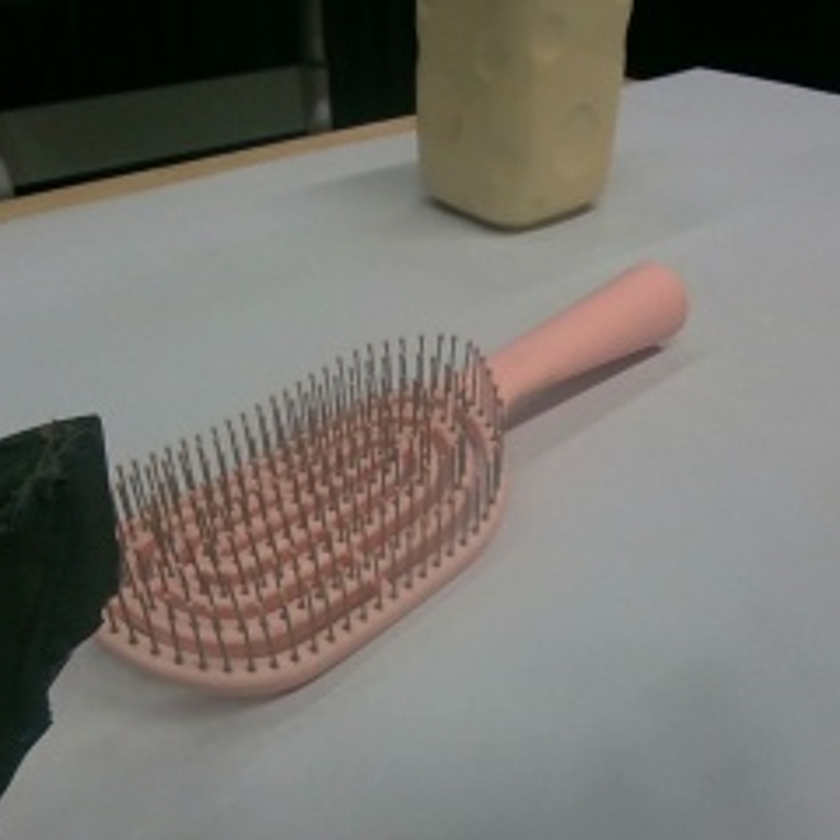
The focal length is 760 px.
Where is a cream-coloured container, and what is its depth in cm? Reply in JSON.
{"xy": [523, 57], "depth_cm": 33.0}
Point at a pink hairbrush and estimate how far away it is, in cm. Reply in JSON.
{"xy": [299, 519], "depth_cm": 19.1}
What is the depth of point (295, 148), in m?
0.575
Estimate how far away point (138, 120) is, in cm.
168.1
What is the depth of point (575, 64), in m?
0.344
